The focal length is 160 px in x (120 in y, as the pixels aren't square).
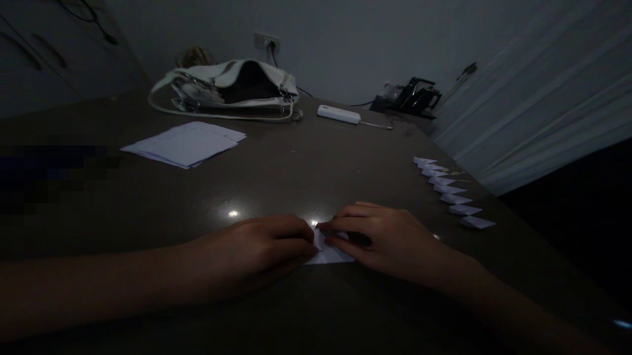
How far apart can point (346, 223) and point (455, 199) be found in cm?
27.6

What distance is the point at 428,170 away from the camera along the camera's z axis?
1.221 ft

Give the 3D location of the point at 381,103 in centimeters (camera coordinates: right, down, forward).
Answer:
(46.7, -76.5, 118.6)

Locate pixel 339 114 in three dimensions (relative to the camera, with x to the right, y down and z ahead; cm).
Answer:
(6.8, -28.7, 52.4)

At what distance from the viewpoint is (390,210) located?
0.15 metres

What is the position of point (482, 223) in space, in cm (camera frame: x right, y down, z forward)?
(26.0, 9.5, 25.2)

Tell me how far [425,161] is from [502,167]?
0.81 m

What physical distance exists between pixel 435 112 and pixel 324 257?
5.243 ft

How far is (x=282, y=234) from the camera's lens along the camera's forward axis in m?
0.13

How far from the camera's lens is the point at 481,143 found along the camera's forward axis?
3.124 feet

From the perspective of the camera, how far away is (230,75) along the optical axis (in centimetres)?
39.1

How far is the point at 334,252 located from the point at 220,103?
0.47m

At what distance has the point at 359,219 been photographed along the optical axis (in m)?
0.15

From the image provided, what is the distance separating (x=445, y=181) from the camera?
350 millimetres

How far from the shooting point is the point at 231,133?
319 mm

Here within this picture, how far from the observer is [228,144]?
0.29m
